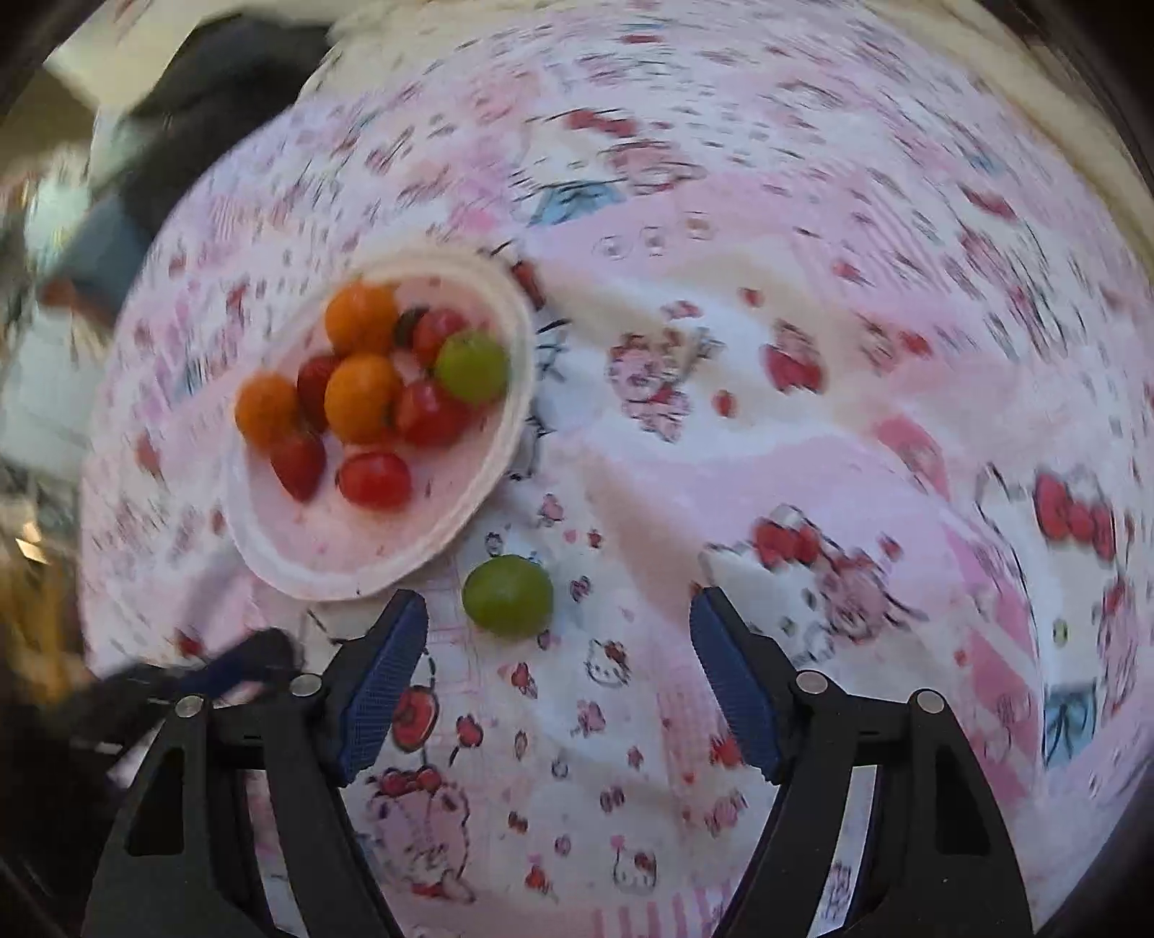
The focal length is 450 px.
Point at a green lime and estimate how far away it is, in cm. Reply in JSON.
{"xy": [506, 594], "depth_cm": 15.3}
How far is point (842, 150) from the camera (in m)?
0.173
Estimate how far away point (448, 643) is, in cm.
17.3
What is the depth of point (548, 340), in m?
0.202
